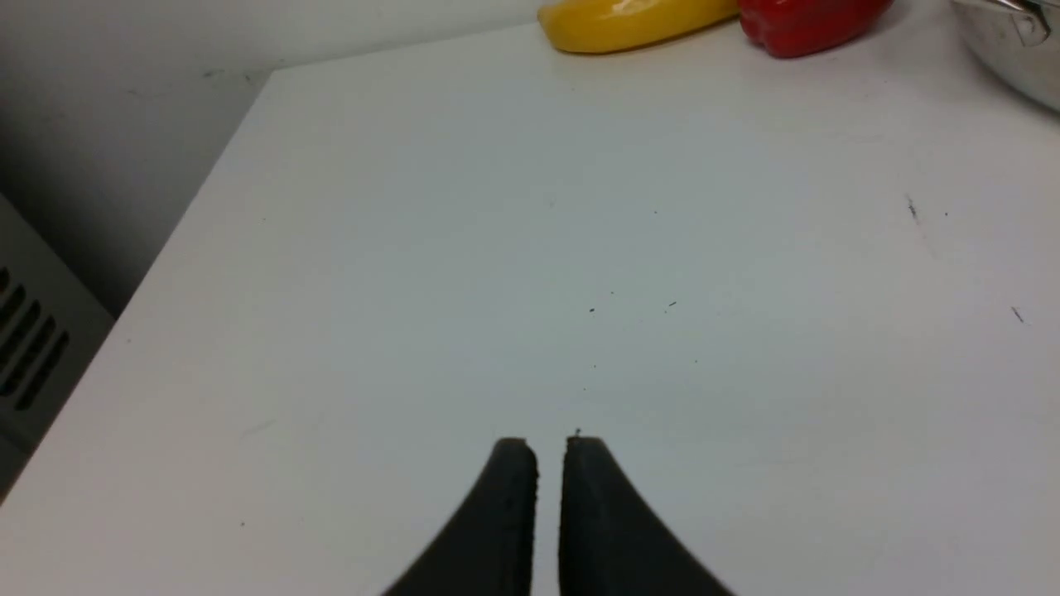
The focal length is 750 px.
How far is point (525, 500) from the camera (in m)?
0.094
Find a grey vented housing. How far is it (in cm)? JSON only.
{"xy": [56, 324], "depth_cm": 70.7}
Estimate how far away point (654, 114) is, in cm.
42.3
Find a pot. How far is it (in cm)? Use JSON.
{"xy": [1010, 27], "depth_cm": 30.9}
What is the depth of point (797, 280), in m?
0.312
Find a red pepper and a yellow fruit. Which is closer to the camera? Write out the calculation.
Red pepper: pixel (797, 27), depth ~ 40.8 cm
Yellow fruit: pixel (590, 26), depth ~ 46.8 cm
Compare the depths: 40.8 < 46.8
Closer to the camera: red pepper
